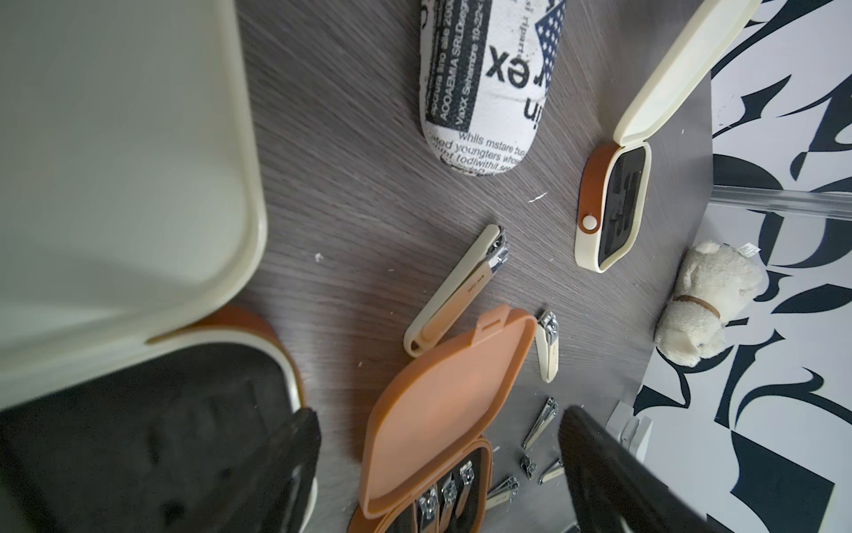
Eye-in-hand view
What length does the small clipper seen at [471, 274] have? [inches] ~3.4 inches
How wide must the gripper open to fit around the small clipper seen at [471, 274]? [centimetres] ~1.9 centimetres
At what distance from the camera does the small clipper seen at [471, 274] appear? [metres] ~0.169 metres
